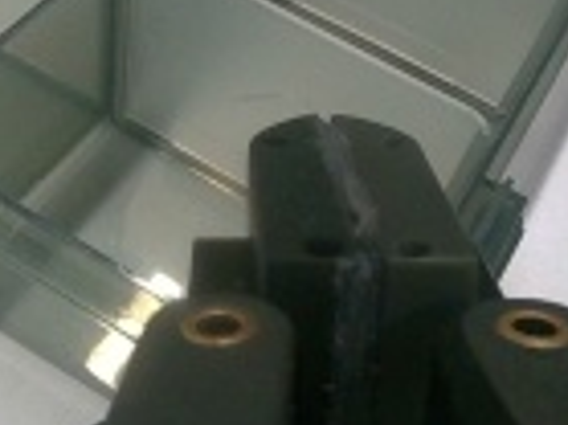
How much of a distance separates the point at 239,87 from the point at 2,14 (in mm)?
51

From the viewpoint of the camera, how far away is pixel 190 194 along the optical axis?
160mm

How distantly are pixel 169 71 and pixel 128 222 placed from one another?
27mm

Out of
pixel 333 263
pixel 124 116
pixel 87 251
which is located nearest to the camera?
pixel 333 263

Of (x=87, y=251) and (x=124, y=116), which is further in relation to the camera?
(x=124, y=116)

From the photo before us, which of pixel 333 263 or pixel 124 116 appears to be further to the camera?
pixel 124 116

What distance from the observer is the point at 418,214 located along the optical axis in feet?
0.282

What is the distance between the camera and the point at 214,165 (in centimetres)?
16.2

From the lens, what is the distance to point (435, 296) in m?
0.078

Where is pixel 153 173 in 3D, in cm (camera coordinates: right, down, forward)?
(-2.4, -0.7, 16.1)

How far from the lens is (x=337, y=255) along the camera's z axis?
7.9cm

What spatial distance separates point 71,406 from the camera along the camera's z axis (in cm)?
13.3

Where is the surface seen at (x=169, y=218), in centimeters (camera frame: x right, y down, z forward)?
(-2.0, 0.1, 15.6)

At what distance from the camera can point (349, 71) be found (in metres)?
0.128

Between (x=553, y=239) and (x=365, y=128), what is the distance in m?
0.079

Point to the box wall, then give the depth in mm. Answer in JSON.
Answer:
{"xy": [14, 263], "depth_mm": 106}

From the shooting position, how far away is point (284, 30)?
5.11 inches

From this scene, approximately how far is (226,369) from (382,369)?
19 mm
